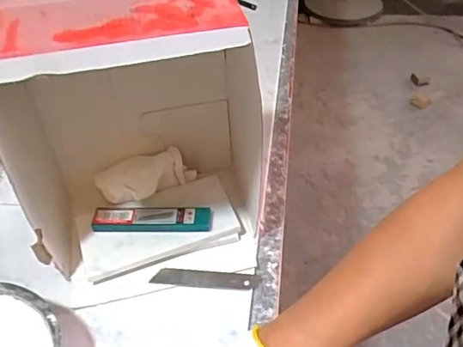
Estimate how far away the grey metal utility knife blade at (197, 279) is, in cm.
47.4
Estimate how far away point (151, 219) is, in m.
0.485
